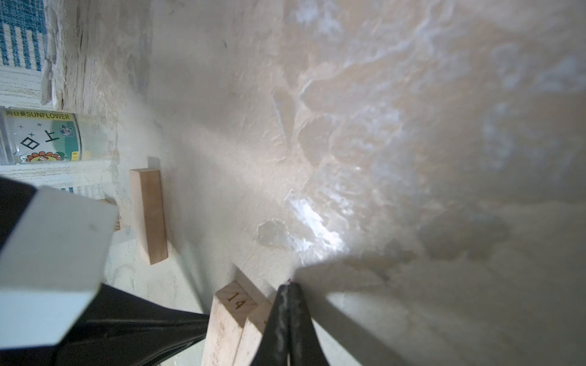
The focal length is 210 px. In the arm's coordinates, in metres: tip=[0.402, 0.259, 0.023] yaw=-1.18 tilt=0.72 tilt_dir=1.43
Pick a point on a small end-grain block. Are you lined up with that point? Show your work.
Small end-grain block: at (145, 178)
Spot straight below the gripper: (294, 291)
Error right in the picture: about -0.138 m
Error up in the picture: about 0.043 m
Picture right, in the arm's axes = (cos(yaw), sin(yaw)) = (cos(-1.18), sin(-1.18)) = (0.381, -0.925)
Picture up, in the arm's axes = (-sin(yaw), cos(yaw)) = (0.925, 0.381)
Move = error right * picture right + error up * picture up = -0.138 * (0.381, -0.925) + 0.043 * (0.925, 0.381) = (-0.013, 0.144) m
Goal = tip + move = (0.402, 0.259) + (-0.013, 0.144) = (0.389, 0.403) m
Distance to move = sqrt((-0.013)^2 + 0.144^2) = 0.145 m
Lined up (within 0.02 m)? 0.145 >= 0.02, so no
